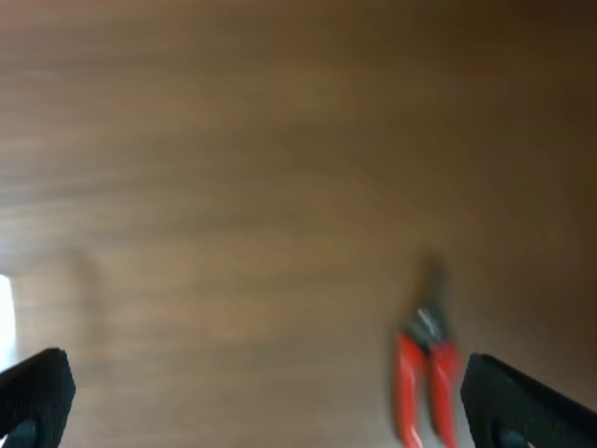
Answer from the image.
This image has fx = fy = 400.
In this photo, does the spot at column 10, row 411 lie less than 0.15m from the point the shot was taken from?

Yep

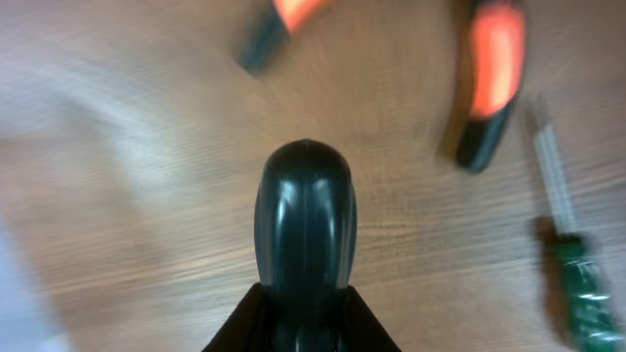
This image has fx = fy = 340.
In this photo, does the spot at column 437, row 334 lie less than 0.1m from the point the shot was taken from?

Nope

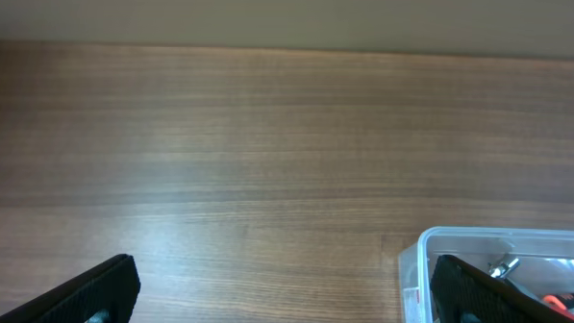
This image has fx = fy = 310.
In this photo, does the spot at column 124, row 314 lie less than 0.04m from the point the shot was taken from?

Nope

